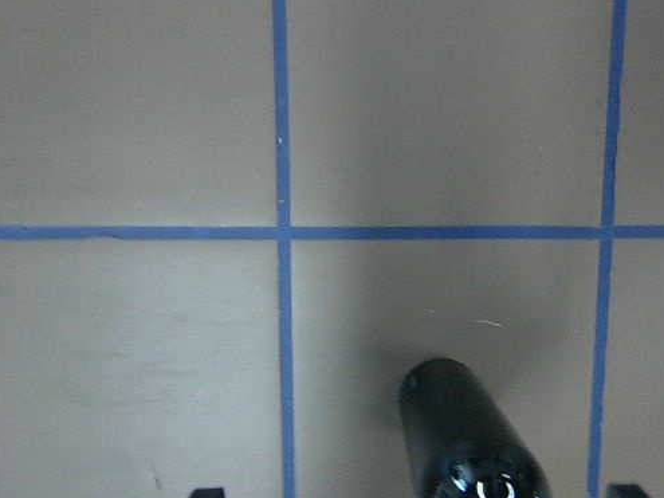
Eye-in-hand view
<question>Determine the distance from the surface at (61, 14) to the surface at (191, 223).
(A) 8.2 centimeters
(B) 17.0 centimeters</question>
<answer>B</answer>
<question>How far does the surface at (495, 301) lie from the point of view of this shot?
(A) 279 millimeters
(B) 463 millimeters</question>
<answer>B</answer>
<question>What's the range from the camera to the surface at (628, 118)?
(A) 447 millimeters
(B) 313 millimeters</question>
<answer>A</answer>
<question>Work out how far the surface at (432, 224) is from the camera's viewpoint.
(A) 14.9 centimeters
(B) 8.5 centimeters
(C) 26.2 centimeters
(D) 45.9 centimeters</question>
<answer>D</answer>
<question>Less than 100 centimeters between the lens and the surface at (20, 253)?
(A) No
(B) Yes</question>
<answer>B</answer>
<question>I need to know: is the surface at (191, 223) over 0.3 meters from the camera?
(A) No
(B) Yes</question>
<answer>B</answer>
